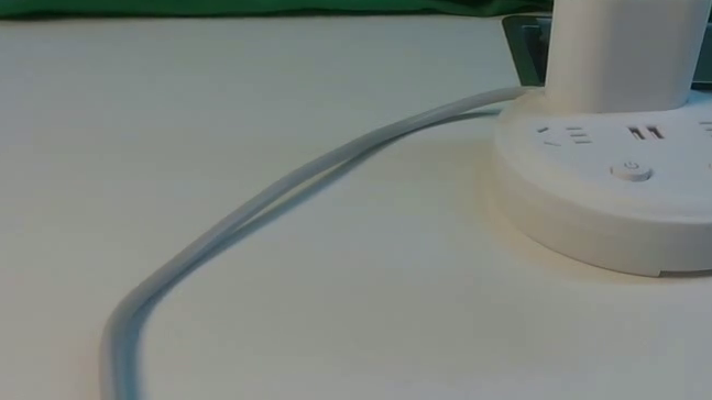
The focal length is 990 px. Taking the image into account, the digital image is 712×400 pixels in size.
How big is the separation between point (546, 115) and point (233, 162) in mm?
143

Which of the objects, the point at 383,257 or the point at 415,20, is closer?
the point at 383,257

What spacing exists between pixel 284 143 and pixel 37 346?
0.165m

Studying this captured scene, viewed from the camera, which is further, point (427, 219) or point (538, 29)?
point (538, 29)

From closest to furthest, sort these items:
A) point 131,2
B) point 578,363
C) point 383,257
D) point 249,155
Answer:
point 578,363, point 383,257, point 249,155, point 131,2

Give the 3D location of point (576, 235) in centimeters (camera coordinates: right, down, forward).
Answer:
(8.8, 1.4, 39.2)

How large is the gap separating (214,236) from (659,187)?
180 millimetres

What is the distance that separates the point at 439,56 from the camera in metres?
0.565

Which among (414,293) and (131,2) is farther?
(131,2)

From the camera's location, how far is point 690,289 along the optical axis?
38.0 centimetres

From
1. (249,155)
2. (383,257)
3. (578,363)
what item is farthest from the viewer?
(249,155)

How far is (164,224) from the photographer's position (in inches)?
16.40

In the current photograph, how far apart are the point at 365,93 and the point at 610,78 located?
14.1 centimetres

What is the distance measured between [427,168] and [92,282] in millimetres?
158

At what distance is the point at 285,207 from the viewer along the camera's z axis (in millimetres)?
429

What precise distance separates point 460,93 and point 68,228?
8.41 inches

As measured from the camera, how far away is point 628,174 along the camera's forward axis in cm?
38.8

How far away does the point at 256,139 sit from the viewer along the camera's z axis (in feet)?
1.573

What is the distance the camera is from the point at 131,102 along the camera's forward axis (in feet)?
1.666

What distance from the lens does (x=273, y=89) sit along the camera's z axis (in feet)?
1.724

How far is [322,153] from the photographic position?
0.470 meters

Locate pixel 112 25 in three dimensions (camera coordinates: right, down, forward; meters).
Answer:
(-0.138, -0.099, 0.590)

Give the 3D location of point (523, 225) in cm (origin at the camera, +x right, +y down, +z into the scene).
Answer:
(7.0, 1.1, 41.2)
